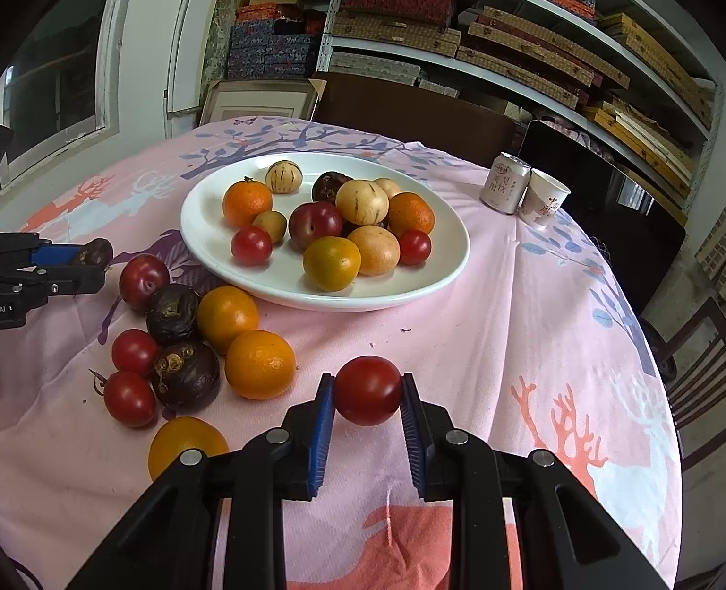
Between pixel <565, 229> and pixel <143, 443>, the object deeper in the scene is pixel <565, 229>.
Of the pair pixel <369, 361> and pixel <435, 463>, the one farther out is pixel <369, 361>.
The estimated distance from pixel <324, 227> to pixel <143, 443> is 7.3 inches.
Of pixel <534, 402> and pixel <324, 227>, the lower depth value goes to pixel <534, 402>.
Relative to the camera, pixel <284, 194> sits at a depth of 11.6 inches.
